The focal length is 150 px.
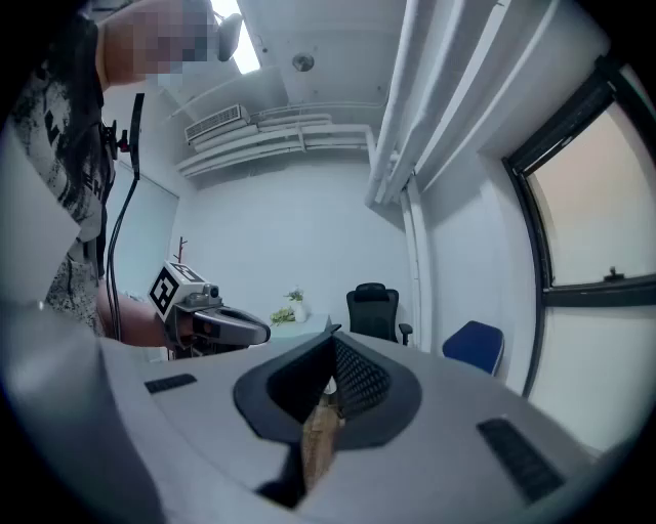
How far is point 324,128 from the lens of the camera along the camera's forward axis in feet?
4.891

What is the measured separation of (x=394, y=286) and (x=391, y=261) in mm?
290

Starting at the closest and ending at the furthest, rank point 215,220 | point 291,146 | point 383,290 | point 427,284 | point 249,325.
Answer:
point 249,325, point 427,284, point 383,290, point 291,146, point 215,220

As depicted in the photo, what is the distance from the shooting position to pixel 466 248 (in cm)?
89.2

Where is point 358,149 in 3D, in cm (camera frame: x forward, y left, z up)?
(201.4, -40.2, 161.2)

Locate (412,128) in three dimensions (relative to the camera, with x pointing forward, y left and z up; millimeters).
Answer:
(767, -533, 851)

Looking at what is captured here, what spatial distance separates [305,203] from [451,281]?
1.806 metres

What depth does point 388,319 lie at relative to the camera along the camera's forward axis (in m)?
1.392

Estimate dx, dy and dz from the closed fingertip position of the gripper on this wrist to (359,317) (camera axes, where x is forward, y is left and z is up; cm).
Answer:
(139.2, -29.2, -55.8)

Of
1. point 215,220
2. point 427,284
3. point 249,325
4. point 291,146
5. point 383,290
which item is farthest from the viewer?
point 215,220

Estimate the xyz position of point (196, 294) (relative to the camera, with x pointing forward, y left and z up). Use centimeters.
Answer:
(19.2, 21.0, -5.7)

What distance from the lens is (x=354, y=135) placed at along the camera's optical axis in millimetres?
1655

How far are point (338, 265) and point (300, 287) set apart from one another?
1.661 ft

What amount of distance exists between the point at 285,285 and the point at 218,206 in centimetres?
165.6

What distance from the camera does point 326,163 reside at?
2.004 meters

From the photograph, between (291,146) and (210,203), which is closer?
(291,146)

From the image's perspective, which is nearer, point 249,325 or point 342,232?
point 249,325

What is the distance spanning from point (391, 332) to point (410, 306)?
50.0 centimetres

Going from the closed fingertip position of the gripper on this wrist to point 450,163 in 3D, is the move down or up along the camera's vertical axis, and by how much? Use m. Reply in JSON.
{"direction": "up", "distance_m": 0.799}

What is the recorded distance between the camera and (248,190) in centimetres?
201.4

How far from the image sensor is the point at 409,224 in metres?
1.390

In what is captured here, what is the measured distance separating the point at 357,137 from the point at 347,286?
1.844m

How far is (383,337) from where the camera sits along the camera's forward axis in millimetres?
1341

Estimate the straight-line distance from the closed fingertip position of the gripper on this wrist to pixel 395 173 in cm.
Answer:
153.3

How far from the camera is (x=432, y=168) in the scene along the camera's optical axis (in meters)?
1.150

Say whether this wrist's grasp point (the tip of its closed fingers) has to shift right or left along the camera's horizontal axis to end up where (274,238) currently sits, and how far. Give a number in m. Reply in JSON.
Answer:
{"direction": "left", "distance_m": 0.710}
